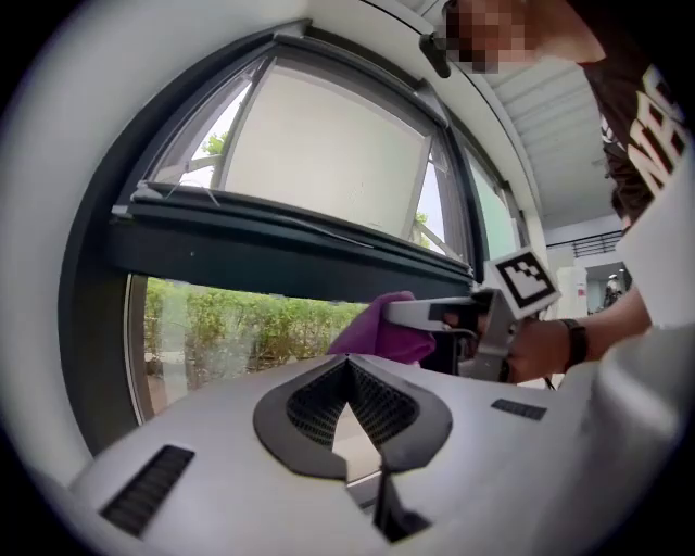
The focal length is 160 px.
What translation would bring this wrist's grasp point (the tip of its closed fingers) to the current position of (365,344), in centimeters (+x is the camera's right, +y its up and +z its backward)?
(1.3, -2.2, -6.2)

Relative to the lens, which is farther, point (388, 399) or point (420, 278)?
point (420, 278)

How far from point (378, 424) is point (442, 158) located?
2.713 feet

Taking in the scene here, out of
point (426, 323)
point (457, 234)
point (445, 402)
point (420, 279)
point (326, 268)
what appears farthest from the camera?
point (457, 234)

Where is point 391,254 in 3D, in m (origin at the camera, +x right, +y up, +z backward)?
(0.078, 0.037, -0.280)

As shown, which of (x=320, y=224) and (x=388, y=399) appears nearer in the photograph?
(x=388, y=399)

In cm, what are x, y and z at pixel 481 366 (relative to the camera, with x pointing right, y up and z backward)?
(13.2, -8.9, -12.2)

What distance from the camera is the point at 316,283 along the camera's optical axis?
230 mm

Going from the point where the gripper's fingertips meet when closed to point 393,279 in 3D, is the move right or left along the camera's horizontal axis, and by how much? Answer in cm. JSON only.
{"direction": "right", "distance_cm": 7.9}

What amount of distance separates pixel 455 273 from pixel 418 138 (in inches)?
27.55

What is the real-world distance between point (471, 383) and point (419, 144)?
3.206 feet

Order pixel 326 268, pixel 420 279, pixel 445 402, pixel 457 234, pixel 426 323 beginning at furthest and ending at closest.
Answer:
1. pixel 457 234
2. pixel 420 279
3. pixel 326 268
4. pixel 426 323
5. pixel 445 402

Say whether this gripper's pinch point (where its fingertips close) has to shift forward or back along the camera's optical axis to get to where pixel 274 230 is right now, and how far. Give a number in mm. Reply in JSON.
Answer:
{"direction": "forward", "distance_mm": 81}

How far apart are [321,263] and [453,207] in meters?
0.544

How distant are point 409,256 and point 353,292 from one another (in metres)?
0.134

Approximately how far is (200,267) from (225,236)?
1.97 inches

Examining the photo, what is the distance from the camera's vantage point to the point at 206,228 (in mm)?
162

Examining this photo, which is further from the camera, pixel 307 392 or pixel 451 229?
pixel 451 229

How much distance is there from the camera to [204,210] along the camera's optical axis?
0.154 meters

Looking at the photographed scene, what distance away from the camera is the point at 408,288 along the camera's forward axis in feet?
1.029

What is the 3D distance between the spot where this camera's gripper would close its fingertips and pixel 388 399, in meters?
0.045

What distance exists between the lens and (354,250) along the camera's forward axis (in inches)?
9.58

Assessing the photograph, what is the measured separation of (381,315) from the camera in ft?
0.641

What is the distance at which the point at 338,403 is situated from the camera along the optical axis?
0.292ft

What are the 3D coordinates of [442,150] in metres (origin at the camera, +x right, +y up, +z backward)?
(0.407, 0.535, -0.538)

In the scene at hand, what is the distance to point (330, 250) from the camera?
0.233 m

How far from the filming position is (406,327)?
181 mm
